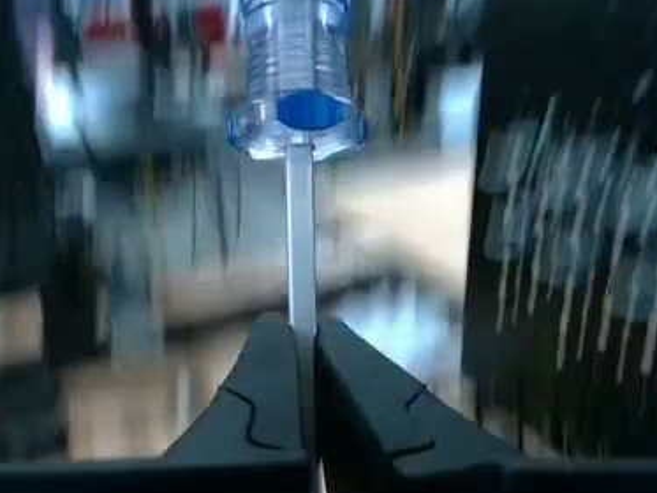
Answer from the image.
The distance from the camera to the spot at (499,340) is 408mm.
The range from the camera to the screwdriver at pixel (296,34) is 97mm.
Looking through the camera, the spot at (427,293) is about 608mm away.
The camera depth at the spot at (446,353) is 514mm.
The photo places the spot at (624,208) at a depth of 301mm.
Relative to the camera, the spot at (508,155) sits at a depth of 366mm.
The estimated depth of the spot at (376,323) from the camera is 552mm.
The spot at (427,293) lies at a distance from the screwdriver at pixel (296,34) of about 529mm.
